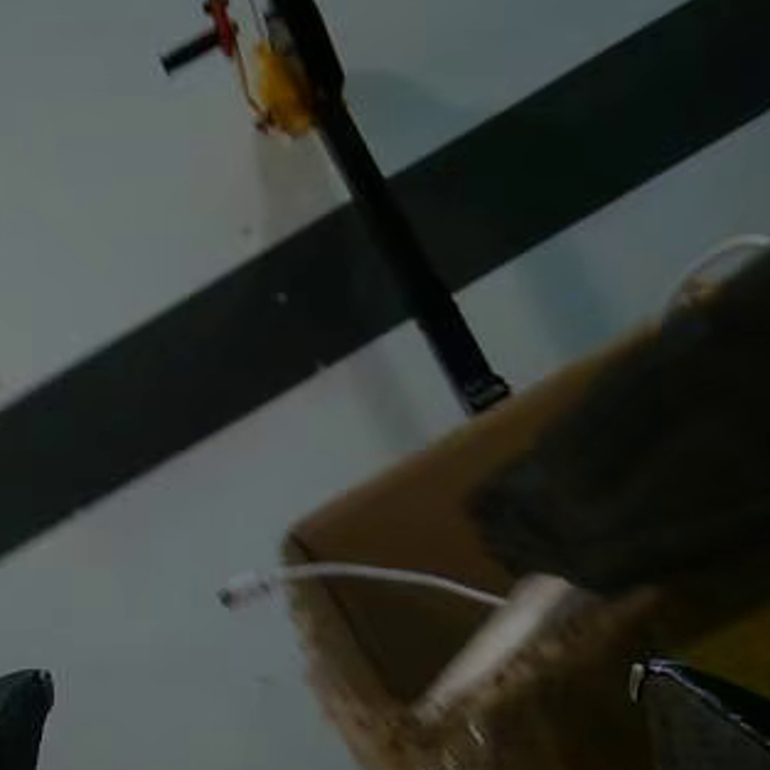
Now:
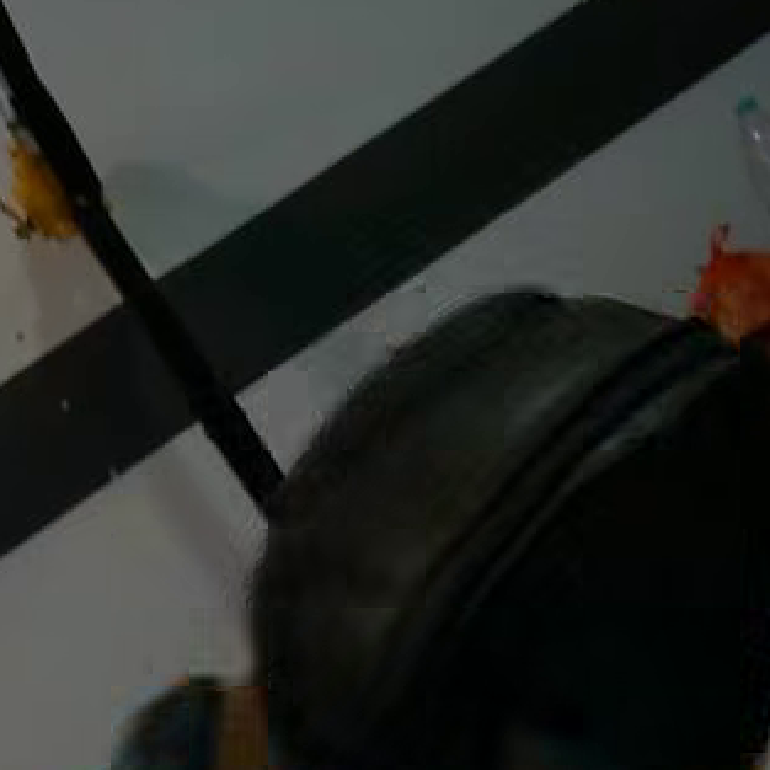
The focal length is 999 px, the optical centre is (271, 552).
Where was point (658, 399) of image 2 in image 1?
moved
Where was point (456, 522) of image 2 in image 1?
moved
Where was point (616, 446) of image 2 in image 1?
moved
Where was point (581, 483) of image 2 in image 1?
moved
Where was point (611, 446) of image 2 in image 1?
moved
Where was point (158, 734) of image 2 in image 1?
on the gripper
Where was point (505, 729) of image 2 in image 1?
on the gripper
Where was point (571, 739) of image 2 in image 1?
on the gripper
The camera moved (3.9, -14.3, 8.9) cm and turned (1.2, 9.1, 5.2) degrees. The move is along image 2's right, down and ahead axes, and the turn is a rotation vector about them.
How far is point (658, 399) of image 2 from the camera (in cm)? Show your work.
In image 1: it moved, so can't triangulate
Estimated depth ≈ 11.1 cm
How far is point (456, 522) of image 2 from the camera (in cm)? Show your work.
In image 1: it moved, so can't triangulate
Estimated depth ≈ 10.7 cm
